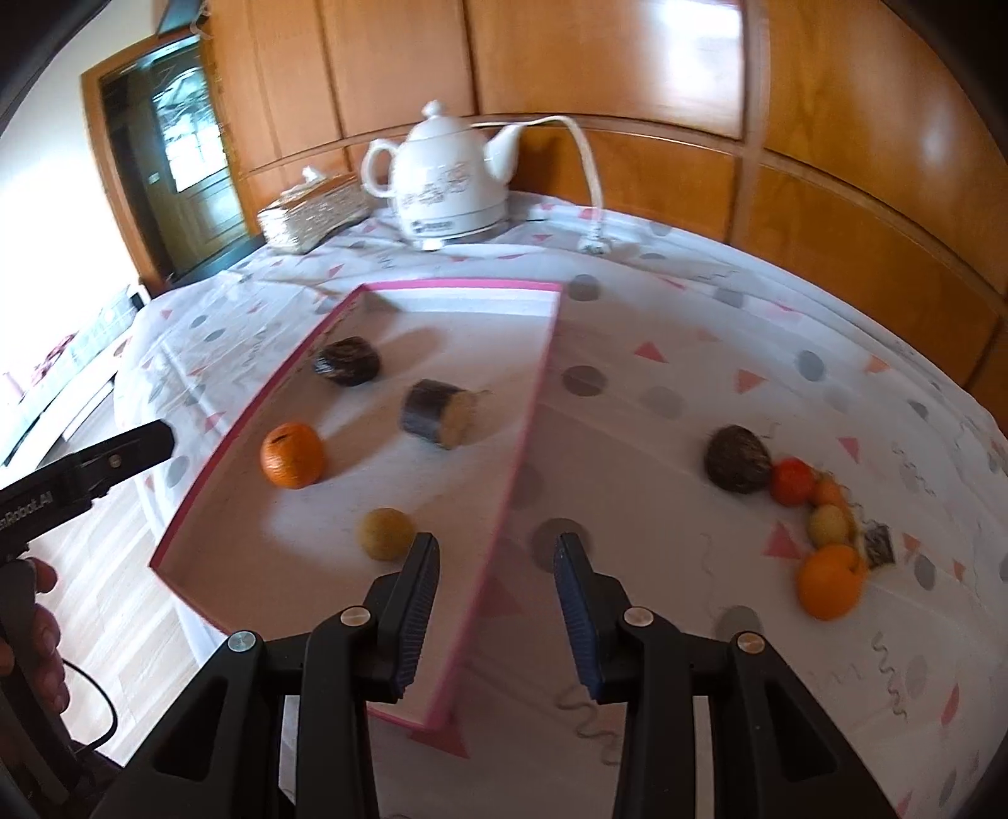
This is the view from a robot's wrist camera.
Input: If this photo were printed on clear film and viewed from the front, would the cut dark cylinder at (440, 414) be on the left or right of the loose fruits?
Output: left
Input: Assuming they are the same real size, which would fill more of this camera's frame, the dark fruit at (347, 361) or the yellow ball?
Output: the yellow ball
Input: With pixel x increasing to the right, is the image centre's x minus the dark fruit at (347, 361)'s x-coordinate negative or positive?
Output: positive
Input: Trimming the picture from its right side, which would disappear sooner: the loose fruits or the dark fruit at (347, 361)?
Output: the loose fruits
Input: Which border of the image, right or left, is nearer to the orange fruit at (293, 455)?
Output: left
Input: Towing the yellow ball and the dark fruit at (347, 361) away from the lens together, is the yellow ball the trailing one?
Output: yes
